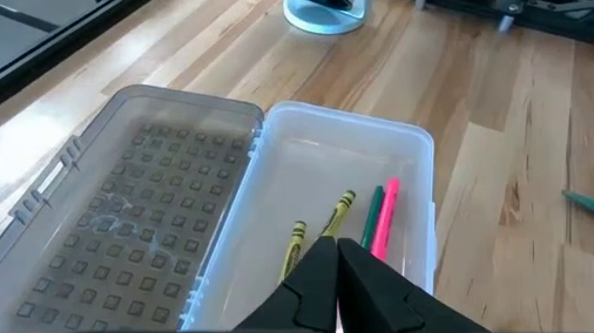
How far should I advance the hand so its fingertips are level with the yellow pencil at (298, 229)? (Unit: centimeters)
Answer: 15.4
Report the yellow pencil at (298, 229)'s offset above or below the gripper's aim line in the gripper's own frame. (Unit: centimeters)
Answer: down: 6.4
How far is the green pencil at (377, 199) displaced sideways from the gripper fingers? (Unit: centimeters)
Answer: right: 4.5
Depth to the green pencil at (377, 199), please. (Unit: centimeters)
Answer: 29.5
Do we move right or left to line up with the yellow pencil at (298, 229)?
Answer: left
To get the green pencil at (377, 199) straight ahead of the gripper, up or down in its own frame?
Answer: down
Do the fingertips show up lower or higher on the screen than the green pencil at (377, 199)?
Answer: lower
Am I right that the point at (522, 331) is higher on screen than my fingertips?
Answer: no
